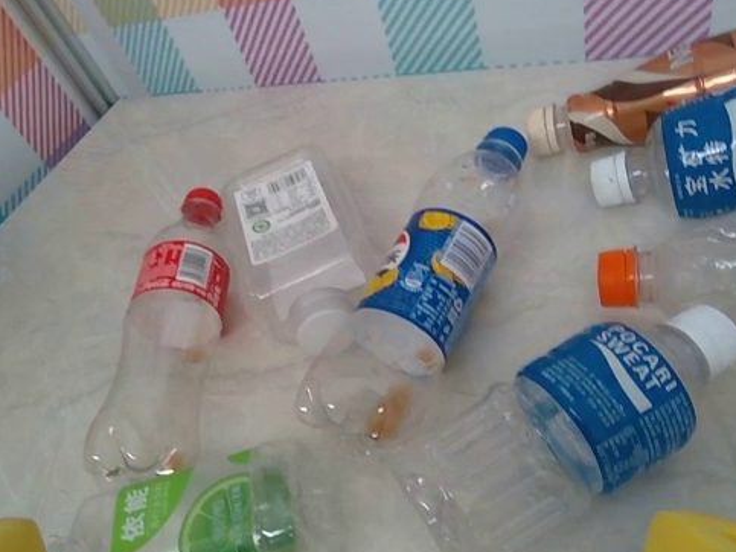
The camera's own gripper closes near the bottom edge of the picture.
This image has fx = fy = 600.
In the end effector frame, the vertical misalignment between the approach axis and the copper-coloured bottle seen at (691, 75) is two inches up.
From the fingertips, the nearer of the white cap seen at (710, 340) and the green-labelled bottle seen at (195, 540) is the green-labelled bottle.
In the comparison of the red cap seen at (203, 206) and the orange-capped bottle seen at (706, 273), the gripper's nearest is the orange-capped bottle.
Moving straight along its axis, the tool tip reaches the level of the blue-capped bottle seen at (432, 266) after nine inches.
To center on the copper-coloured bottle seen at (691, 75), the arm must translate right.
